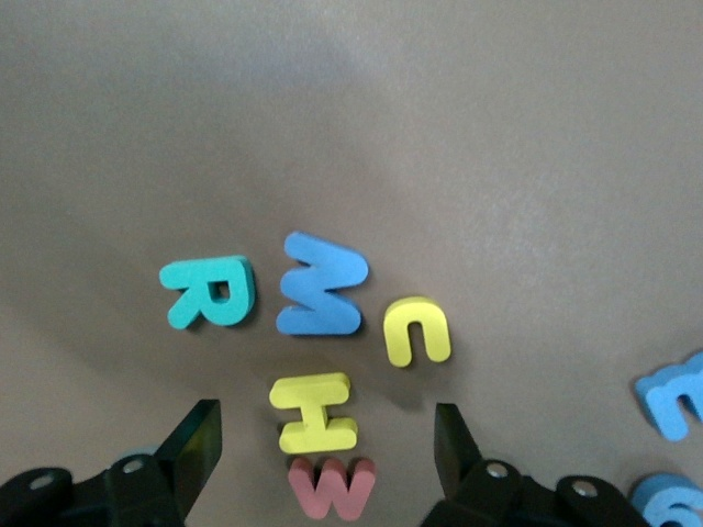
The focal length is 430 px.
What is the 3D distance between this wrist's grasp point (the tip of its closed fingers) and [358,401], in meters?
0.02

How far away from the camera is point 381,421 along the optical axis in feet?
0.57

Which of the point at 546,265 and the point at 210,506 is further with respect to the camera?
the point at 210,506

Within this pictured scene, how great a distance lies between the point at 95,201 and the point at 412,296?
127 mm

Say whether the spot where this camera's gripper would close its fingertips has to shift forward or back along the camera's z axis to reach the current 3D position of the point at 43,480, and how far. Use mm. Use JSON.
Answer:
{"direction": "back", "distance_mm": 65}

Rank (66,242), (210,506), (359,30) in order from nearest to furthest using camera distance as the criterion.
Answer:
(359,30), (66,242), (210,506)

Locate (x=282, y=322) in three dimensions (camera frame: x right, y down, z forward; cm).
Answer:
(-2.7, 2.0, 16.0)

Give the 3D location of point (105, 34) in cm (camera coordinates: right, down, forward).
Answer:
(-8.8, -8.3, 15.0)

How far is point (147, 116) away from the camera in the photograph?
155mm

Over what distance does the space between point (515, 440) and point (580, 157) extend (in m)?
0.11

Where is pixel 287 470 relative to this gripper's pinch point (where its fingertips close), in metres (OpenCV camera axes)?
(-0.019, 0.024, 0.017)

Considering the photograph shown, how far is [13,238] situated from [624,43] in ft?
0.77

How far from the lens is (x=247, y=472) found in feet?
0.60

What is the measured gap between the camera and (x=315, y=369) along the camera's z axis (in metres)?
0.17

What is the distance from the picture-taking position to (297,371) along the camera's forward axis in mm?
171

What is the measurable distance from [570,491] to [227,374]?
0.13 m

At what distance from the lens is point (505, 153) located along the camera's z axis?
148 millimetres

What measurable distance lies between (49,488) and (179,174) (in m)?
0.10

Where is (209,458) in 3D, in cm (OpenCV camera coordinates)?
(-4.9, 6.4, 14.3)

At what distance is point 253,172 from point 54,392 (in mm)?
129

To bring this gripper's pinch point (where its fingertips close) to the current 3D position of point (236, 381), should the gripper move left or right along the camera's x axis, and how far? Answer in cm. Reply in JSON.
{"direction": "left", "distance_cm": 3.8}

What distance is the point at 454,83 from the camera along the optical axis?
0.14 m

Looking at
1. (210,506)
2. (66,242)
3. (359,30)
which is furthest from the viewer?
(210,506)

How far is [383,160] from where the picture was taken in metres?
0.15

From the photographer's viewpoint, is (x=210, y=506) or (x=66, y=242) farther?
(x=210, y=506)

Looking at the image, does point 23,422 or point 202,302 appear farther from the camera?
point 23,422

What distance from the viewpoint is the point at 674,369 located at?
0.16m
